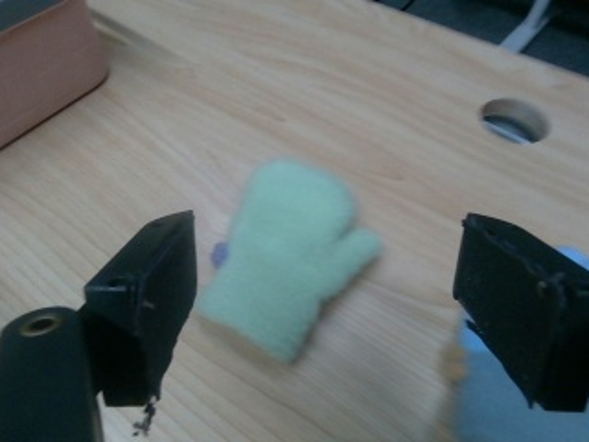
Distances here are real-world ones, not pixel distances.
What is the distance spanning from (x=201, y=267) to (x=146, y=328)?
16.7 cm

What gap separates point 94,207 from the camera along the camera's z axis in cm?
25.6

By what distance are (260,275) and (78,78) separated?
22.2 centimetres

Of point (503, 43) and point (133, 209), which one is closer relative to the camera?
point (133, 209)

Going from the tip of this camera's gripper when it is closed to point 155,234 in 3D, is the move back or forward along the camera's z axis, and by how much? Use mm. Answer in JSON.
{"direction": "back", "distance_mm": 28}

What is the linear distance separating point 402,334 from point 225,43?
289 millimetres

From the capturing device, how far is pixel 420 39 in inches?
14.35

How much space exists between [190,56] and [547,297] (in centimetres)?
34.6

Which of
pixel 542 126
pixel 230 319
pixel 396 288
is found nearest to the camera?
pixel 230 319

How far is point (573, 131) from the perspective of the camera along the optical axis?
0.981 ft

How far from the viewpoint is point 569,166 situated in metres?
0.280

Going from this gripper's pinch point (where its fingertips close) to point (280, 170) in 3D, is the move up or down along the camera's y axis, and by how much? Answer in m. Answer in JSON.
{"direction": "up", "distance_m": 0.037}

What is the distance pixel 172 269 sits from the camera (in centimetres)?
8.2

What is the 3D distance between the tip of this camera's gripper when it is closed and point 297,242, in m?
0.107

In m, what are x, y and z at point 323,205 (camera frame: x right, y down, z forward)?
(0.016, -0.009, 0.227)

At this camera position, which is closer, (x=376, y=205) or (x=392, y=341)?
(x=392, y=341)

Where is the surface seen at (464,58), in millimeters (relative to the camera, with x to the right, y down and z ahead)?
(148, -142, 349)

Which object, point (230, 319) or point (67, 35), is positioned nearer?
point (230, 319)

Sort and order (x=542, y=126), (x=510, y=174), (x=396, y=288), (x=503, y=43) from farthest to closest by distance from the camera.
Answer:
1. (x=503, y=43)
2. (x=542, y=126)
3. (x=510, y=174)
4. (x=396, y=288)

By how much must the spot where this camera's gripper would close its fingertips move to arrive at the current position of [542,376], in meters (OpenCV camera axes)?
(0.037, 0.021, -0.042)

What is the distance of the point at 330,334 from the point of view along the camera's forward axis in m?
0.212

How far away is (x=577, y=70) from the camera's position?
4.290 feet

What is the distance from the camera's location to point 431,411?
0.192 metres

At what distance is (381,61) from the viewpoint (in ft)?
1.132

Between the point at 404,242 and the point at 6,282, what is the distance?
0.235m

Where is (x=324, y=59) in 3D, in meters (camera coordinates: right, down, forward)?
(0.026, -0.139, 0.345)

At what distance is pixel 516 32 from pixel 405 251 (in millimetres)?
1544
